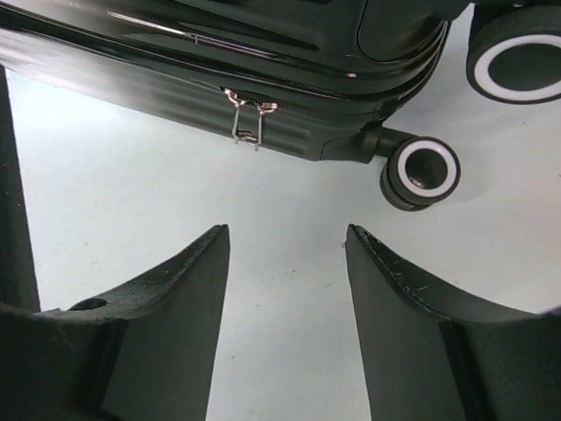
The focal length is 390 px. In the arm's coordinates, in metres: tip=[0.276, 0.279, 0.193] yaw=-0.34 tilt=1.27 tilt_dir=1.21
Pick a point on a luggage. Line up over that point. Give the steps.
Luggage: pixel (288, 52)
Where the gripper would land: (280, 294)
Gap right in the image ≈ -0.001 m
Gap up in the image ≈ 0.086 m
Image right, in the arm's axes = (cos(yaw), sin(yaw)) = (cos(-0.34), sin(-0.34)) = (0.943, -0.333)
Image up, in the arm's axes = (-sin(yaw), cos(yaw)) = (0.333, 0.943)
Move = gap right × image right + gap up × image up = -0.001 × (0.943, -0.333) + 0.086 × (0.333, 0.943) = (0.028, 0.081) m
Goal = tip + move = (0.276, 0.279) + (0.028, 0.081) = (0.304, 0.360) m
Distance to move = √(0.028² + 0.081²) = 0.086 m
Lined up already (within 0.02 m)? 0.086 ≥ 0.02, so no
